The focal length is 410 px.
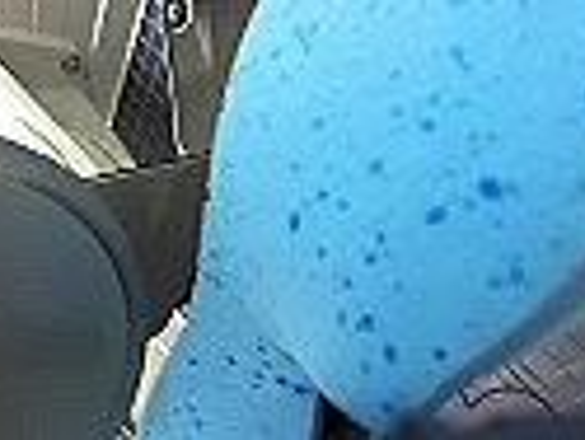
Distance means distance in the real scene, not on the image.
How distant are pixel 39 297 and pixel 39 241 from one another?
18mm

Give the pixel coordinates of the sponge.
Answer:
(428, 203)

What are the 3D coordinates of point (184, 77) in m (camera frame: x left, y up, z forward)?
(0.165, 0.218, 0.623)

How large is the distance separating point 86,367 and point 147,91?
1008mm

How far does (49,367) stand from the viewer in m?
0.13

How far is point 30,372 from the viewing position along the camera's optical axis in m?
0.13

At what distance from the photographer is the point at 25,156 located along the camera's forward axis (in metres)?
0.12

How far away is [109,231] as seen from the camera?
143 mm

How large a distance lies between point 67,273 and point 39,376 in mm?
34

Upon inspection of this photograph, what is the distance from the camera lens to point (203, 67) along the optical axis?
59.9 cm

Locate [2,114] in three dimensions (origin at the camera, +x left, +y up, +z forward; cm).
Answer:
(53.9, 19.6, 74.4)

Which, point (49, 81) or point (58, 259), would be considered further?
point (49, 81)

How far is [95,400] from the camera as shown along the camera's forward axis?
145mm

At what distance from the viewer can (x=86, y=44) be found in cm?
95.8

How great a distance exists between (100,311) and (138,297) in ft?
0.05

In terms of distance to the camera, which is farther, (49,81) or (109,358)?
(49,81)

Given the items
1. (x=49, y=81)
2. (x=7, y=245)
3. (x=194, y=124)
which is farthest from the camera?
(x=49, y=81)

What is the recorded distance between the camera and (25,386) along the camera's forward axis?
0.414 feet
